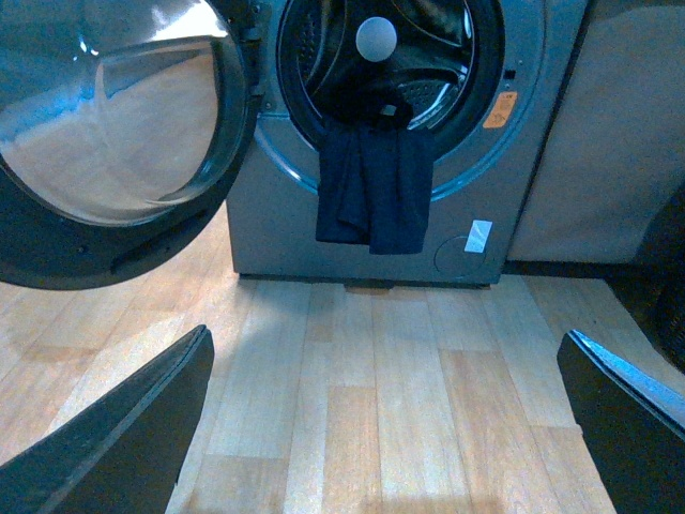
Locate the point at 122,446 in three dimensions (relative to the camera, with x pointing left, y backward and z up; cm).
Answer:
(3.5, -6.8, -2.9)

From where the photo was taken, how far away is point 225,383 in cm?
78.4

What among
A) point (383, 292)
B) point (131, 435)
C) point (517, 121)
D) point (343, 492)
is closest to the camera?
point (131, 435)

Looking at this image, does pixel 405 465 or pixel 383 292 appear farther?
pixel 383 292

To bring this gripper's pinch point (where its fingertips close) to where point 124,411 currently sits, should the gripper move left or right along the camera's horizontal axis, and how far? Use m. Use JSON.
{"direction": "left", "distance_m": 0.047}

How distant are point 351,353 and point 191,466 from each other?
35.5 centimetres

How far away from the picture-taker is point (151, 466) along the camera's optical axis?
0.077 meters

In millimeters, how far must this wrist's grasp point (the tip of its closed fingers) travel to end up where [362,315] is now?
866

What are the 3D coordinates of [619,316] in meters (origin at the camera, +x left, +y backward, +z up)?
(-0.661, -1.010, -0.127)

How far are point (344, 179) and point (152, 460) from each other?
2.552 feet

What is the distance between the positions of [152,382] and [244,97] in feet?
2.357

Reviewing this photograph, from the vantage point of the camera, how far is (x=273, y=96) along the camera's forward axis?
2.589 ft

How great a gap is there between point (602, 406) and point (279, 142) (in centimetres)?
82.2

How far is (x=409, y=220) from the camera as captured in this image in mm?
836

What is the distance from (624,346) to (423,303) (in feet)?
1.452

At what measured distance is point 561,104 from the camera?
83.0 cm

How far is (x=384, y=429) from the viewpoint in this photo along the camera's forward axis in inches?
28.63

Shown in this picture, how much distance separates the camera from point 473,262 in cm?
100.4

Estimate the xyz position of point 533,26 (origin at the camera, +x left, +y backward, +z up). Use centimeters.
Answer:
(-32.8, -72.4, 40.5)

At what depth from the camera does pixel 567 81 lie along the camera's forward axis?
0.803m

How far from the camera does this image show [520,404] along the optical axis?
0.786 metres

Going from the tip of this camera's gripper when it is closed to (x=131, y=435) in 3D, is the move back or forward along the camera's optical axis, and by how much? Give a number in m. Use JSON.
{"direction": "back", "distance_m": 0.032}

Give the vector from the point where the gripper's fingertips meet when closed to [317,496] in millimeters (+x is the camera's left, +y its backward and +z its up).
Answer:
(47, -522, -324)

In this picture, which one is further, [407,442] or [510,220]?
[510,220]

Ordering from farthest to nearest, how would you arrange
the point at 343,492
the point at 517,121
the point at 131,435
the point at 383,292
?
the point at 383,292
the point at 517,121
the point at 343,492
the point at 131,435

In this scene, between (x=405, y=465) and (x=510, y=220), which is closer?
(x=405, y=465)

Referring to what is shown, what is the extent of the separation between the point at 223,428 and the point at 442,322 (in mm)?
510
